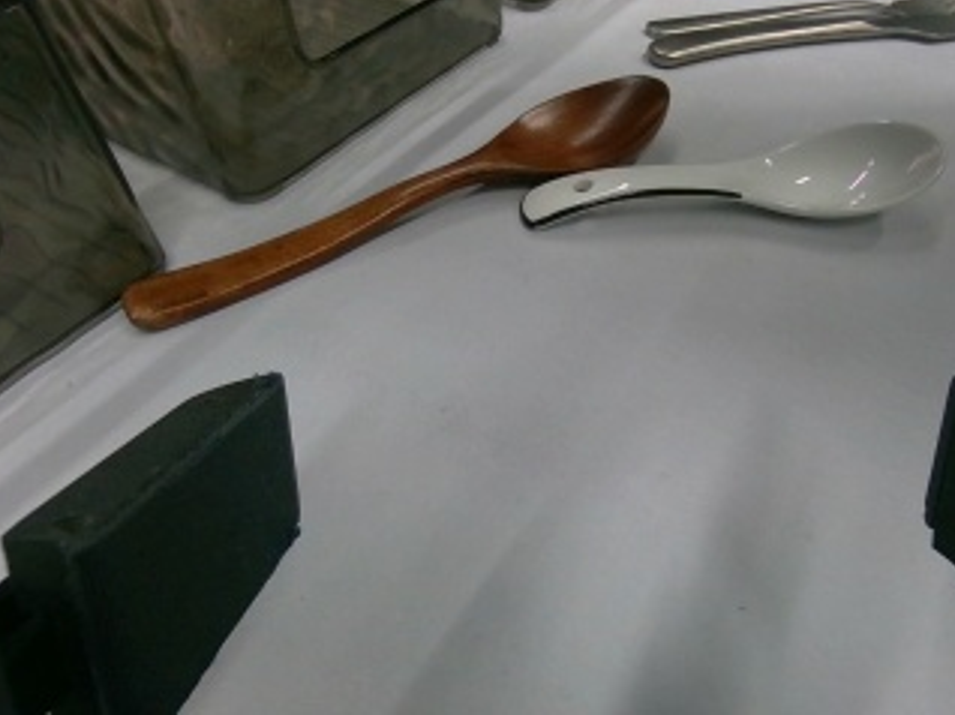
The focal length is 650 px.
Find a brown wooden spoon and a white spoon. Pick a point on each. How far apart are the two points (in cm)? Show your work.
Brown wooden spoon: pixel (590, 127), depth: about 21.9 cm
White spoon: pixel (845, 172), depth: about 21.1 cm
Gap across the image: about 8.4 cm
Depth gap = 21.9 - 21.1 = 0.8 cm
Straight-line distance = sqrt(gap across the image^2 + depth gap^2) = sqrt(8.4^2 + 0.8^2) = 8.4 cm
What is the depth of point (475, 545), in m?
0.139
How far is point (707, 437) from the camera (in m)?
0.160
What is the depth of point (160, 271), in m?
0.188
